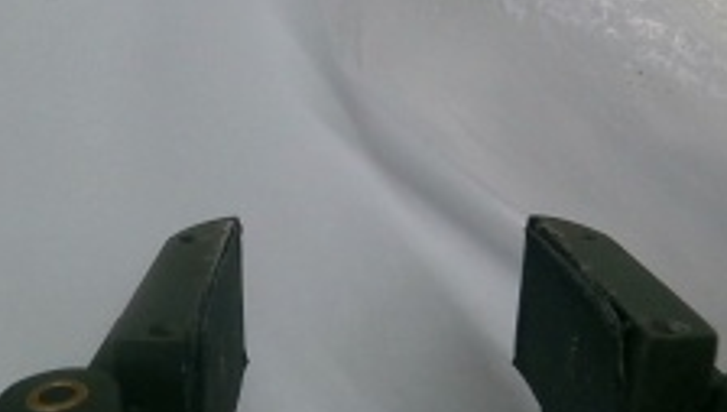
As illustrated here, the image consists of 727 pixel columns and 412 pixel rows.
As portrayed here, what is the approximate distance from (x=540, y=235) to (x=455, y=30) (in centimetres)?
8.4

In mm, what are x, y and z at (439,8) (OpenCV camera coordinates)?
(18, -48, 176)

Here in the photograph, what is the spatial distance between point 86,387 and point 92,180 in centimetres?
11.3

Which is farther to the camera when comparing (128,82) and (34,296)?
(128,82)

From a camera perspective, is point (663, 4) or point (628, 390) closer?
point (628, 390)

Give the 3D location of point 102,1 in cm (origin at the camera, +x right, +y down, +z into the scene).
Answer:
(-7.5, -5.9, 20.4)

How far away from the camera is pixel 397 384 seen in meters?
0.13

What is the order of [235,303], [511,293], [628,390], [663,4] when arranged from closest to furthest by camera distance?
[628,390] < [235,303] < [511,293] < [663,4]

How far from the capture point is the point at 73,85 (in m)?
0.19

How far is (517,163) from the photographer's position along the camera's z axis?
0.494 ft

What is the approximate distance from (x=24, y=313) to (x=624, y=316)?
5.15 inches

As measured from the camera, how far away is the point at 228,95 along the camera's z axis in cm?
17.6

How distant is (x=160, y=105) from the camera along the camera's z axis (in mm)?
179

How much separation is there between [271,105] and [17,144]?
0.07 m

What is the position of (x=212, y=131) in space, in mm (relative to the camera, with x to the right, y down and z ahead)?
(-37, -18, 171)

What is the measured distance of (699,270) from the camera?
13.2 centimetres

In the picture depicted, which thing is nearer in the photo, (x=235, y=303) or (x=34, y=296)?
(x=235, y=303)

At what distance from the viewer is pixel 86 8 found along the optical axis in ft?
0.67

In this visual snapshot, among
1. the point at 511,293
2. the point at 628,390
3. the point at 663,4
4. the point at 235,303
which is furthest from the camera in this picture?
the point at 663,4

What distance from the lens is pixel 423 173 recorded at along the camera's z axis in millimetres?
154

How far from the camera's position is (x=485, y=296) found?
137 millimetres

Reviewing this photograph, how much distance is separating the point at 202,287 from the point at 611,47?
117 mm

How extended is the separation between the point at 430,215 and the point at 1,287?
3.94 inches
